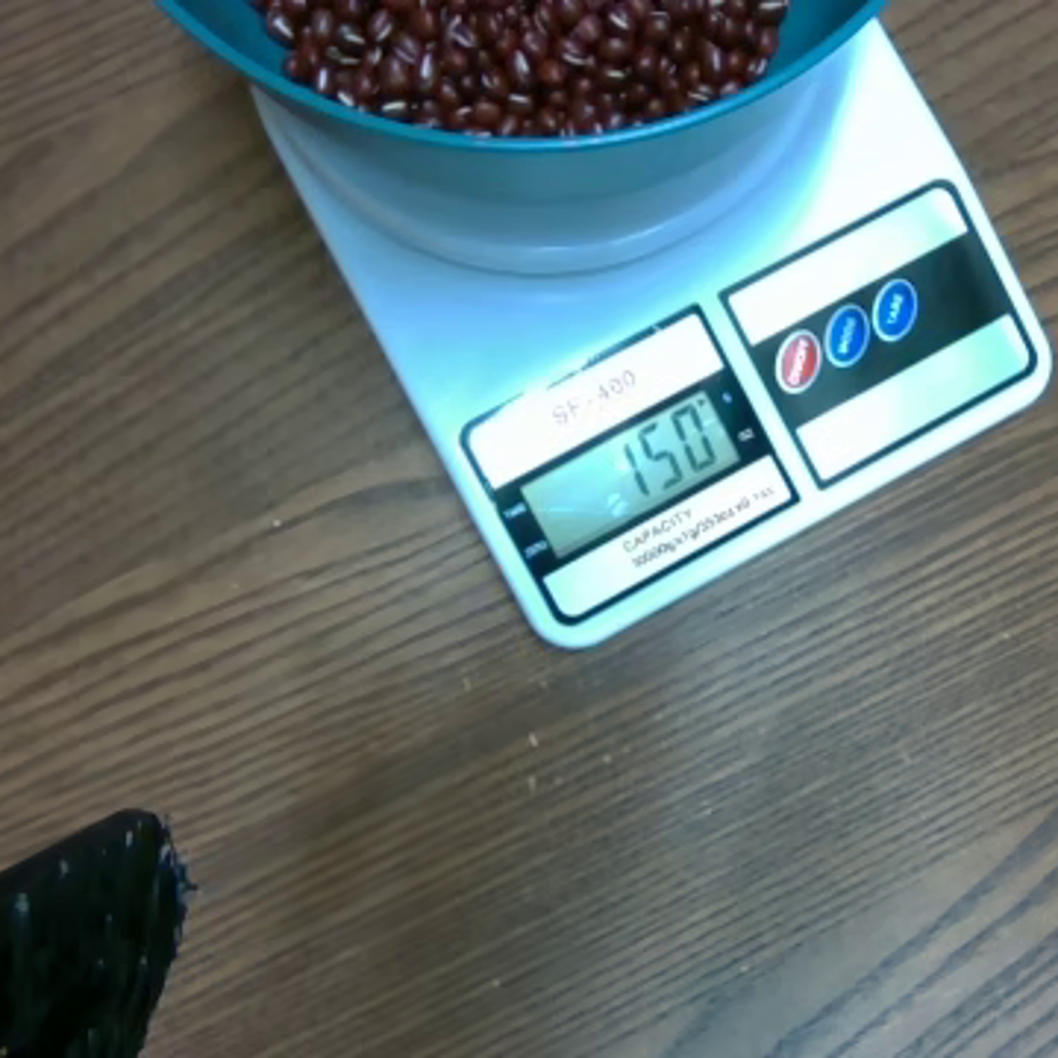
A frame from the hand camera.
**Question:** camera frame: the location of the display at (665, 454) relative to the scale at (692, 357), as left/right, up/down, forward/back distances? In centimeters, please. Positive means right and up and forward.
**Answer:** [-0.7, -2.4, 0.0]

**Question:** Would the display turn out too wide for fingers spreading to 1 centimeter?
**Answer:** Yes.

